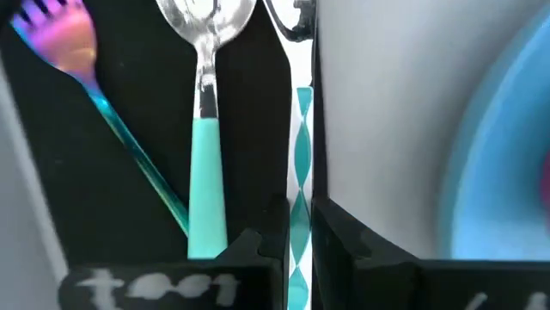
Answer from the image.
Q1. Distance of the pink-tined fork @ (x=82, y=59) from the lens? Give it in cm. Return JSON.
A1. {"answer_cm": 10.2}

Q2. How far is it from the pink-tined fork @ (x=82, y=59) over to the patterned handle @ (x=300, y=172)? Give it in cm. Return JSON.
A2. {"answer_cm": 9.3}

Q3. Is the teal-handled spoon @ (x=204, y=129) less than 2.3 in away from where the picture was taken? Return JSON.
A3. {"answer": false}

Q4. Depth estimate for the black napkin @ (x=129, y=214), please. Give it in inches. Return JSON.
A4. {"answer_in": 4.7}

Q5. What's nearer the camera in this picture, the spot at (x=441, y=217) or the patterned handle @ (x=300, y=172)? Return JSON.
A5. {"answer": "patterned handle @ (x=300, y=172)"}

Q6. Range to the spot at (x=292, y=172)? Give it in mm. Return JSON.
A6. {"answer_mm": 115}

